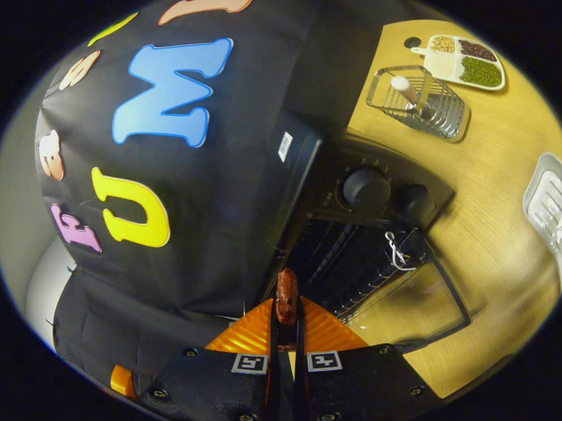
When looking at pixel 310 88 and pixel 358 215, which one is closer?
pixel 358 215

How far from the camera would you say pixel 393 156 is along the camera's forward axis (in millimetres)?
132

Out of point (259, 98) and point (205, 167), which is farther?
point (205, 167)

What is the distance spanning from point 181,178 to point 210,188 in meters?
0.088

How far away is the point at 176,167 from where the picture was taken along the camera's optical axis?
1.499 feet

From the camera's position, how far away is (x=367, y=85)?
13.26 inches

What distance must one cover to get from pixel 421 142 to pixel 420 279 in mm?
216

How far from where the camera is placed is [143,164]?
433 millimetres

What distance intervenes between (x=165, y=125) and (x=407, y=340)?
66.7 cm

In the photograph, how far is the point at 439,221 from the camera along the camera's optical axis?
190mm

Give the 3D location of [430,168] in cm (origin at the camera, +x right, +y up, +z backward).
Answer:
(20.3, 6.7, -20.7)

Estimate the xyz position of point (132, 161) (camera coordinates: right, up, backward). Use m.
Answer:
(-0.413, 0.158, -0.421)

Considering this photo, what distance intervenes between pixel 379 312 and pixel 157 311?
0.920 m

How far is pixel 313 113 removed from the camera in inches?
15.60

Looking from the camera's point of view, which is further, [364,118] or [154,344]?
[154,344]

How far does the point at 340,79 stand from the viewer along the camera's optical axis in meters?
0.344

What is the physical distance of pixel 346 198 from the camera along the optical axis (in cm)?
14.5

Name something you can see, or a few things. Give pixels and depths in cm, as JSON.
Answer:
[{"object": "sausage", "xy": [286, 296], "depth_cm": 10.7}, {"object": "oven", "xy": [374, 194], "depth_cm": 13.2}]
